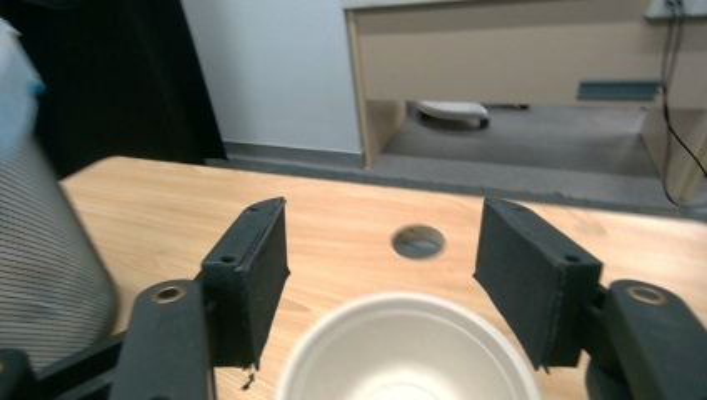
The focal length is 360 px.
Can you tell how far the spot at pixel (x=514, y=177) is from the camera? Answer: 1451mm.
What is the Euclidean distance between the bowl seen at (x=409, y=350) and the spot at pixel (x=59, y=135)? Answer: 1528mm.
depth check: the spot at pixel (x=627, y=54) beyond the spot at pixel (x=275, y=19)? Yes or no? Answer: No.
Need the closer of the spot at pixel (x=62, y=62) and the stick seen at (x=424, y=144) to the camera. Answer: No stick in view.
